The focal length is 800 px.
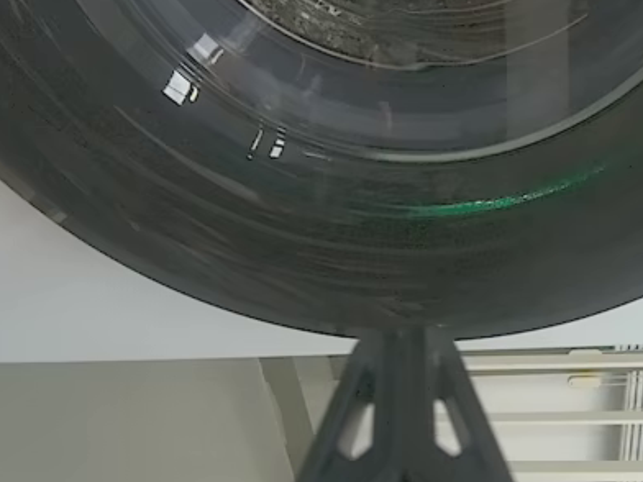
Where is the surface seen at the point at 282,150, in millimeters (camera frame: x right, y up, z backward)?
(-19, 48, -429)

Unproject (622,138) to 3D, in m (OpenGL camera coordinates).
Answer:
(0.149, 0.051, -0.384)

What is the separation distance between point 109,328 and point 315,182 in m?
0.152

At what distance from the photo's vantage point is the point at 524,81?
401mm

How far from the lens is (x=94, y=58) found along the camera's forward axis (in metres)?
0.395

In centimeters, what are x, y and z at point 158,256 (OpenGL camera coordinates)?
(-8.1, -0.9, -41.4)

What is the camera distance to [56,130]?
15.57 inches

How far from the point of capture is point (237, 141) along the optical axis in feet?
1.397

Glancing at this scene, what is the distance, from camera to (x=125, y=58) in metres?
0.403

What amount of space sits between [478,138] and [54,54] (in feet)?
0.682

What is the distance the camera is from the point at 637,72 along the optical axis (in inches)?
14.69

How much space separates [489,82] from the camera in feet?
1.344

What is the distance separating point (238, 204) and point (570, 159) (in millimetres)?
173

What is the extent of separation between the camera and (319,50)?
1.393ft

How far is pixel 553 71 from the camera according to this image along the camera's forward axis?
0.393m
